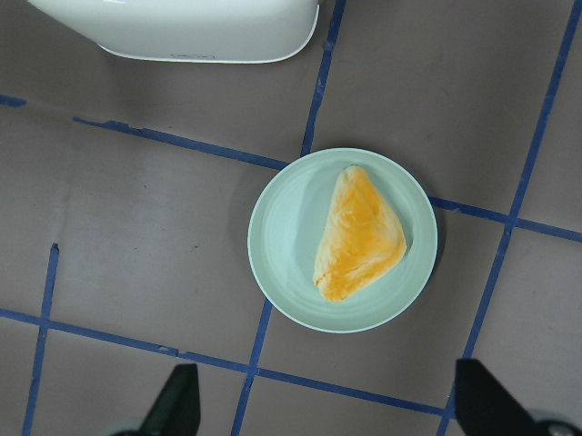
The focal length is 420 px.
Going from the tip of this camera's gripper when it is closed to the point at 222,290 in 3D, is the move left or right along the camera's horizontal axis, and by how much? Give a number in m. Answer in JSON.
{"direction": "left", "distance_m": 0.092}

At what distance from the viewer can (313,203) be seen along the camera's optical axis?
45.5 cm

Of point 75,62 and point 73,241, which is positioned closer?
point 75,62

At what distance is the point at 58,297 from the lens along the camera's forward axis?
0.482 meters

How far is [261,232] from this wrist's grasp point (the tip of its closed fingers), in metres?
0.301

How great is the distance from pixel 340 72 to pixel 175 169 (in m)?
0.204

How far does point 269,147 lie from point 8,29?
0.979ft

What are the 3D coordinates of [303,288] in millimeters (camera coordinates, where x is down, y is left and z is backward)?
(78, -12, -471)

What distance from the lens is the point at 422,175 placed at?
457 millimetres

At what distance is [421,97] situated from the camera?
0.444 meters

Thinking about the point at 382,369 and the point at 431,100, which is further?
the point at 382,369

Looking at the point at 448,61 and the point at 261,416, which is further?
the point at 261,416

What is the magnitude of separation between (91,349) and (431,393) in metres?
0.401

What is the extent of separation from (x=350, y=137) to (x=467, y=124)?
0.409 feet

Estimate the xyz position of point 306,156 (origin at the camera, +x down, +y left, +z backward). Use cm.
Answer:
(-6.3, -1.3, -43.5)

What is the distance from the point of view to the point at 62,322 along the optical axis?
0.487 m

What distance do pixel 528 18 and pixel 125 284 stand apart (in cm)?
51.7

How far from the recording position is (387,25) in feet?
1.424

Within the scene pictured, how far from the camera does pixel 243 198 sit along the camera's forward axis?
0.463 metres

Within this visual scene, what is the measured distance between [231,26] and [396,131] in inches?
8.42

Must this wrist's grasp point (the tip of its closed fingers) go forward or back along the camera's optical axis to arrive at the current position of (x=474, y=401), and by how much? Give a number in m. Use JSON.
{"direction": "back", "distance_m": 0.030}

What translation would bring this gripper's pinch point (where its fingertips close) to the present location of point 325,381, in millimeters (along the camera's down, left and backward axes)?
(134, -26, -335)

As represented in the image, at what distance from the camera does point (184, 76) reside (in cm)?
44.4

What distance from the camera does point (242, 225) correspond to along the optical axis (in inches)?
18.42

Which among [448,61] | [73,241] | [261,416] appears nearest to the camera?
[448,61]

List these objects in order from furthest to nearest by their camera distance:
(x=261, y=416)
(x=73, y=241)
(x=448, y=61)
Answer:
(x=261, y=416)
(x=73, y=241)
(x=448, y=61)

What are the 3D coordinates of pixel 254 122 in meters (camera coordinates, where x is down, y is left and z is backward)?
(-0.102, 0.041, -0.450)
